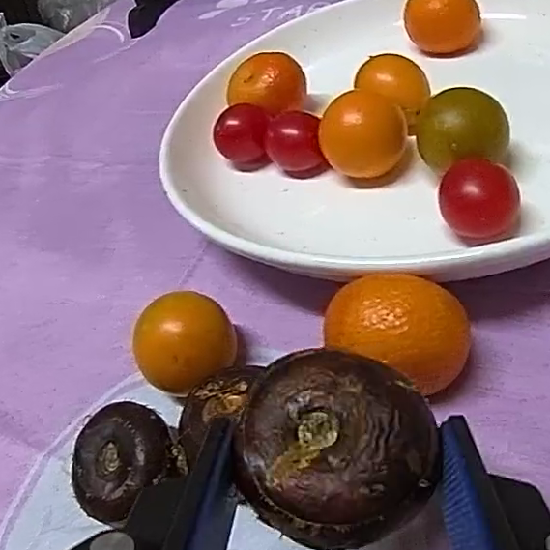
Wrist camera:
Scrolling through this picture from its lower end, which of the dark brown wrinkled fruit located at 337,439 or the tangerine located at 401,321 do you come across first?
the dark brown wrinkled fruit
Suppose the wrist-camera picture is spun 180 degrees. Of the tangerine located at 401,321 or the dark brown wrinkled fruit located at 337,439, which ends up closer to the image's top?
the dark brown wrinkled fruit
